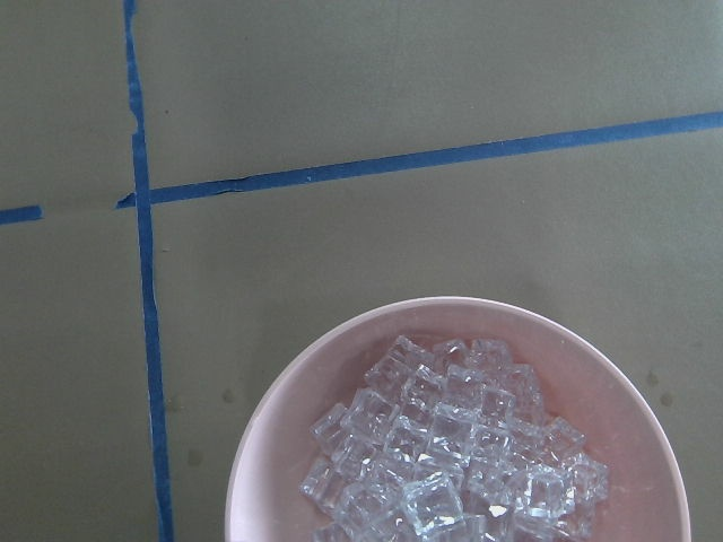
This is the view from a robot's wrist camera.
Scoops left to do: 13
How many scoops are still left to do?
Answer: There are 13 scoops left to do.
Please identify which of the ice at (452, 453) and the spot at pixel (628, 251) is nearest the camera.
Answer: The ice at (452, 453).
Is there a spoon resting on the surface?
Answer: No, there is no spoon in view.
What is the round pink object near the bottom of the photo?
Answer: It is a pink bowl.
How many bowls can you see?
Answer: There is one bowl.
